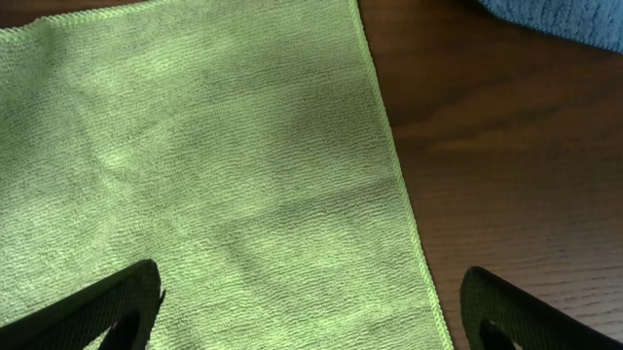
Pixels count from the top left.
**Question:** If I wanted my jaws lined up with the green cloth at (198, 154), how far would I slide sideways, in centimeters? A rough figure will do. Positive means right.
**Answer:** -6

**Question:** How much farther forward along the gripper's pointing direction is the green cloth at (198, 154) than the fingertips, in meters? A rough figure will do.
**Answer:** 0.08

